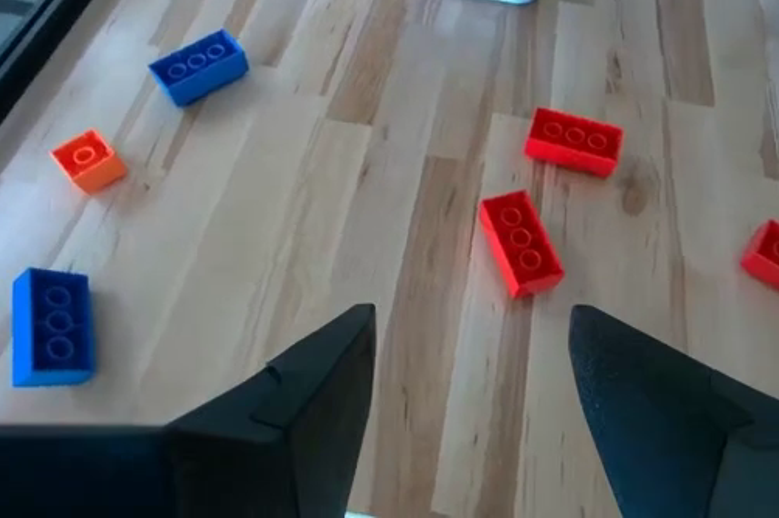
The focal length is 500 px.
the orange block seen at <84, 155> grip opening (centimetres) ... 3
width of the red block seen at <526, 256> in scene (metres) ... 0.04
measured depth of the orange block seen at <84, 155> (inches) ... 13
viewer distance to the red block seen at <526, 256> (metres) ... 0.32
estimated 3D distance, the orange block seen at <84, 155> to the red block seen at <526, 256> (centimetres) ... 30
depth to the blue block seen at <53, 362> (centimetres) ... 27
